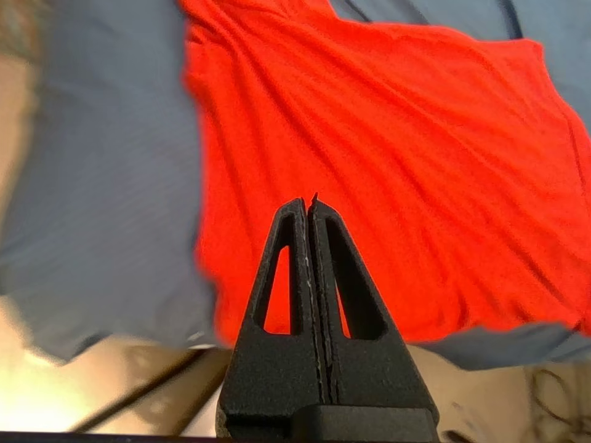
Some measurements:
Operator: Camera distance of the point at (143, 200)?
Robot: 34.0 cm.
Operator: Between the point at (324, 352) and the T-shirt located at (399, 160), what's closest to the camera?
Robot: The point at (324, 352).
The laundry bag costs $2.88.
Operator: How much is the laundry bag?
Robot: $2.88
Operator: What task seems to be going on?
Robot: handling or folding a garment
Operator: State how much farther from the camera the point at (315, 162) is than the point at (59, 193).
Robot: 9.4 cm.
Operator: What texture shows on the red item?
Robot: soft wrinkles and folds
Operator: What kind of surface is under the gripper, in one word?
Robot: fabric
